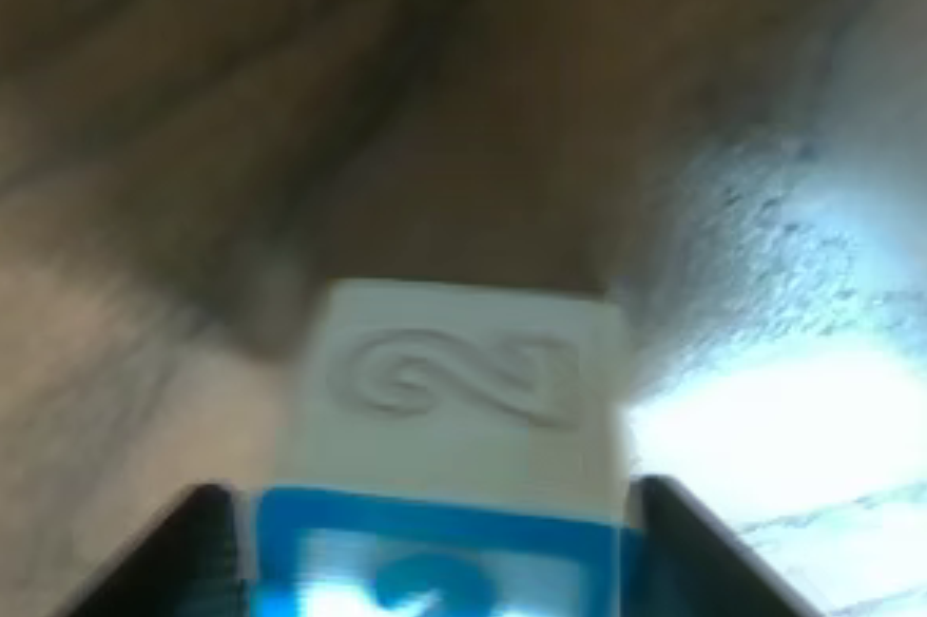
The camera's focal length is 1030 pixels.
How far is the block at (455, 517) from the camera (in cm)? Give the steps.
Real size ≈ 2.8 cm
Edges: (261, 502), (618, 531)
Size in the image = √((618 - 261)² + (531 - 502)²) = 358 px
Distance = focal length · real size / size in the image = 1030 · 2.8 / 358 = 8.1 cm
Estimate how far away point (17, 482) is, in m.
0.127
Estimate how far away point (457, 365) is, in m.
0.094
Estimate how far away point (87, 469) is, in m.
0.124
